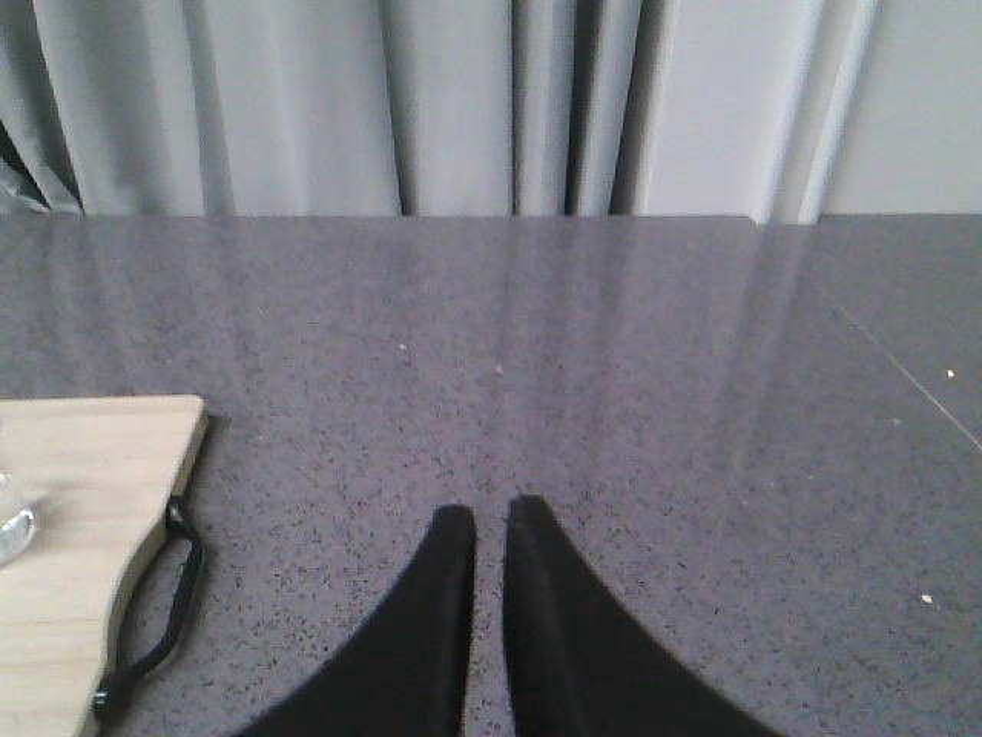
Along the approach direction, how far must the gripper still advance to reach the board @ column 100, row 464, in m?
0.248 metres
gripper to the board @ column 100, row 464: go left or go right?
Left
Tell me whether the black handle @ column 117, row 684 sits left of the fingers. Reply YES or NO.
YES
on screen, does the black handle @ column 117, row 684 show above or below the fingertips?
Below
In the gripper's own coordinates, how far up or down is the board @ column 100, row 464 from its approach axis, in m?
Down 0.119 metres
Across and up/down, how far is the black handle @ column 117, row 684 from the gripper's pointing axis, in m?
Left 0.145 metres; down 0.151 metres
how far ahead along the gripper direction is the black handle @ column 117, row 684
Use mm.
132 millimetres
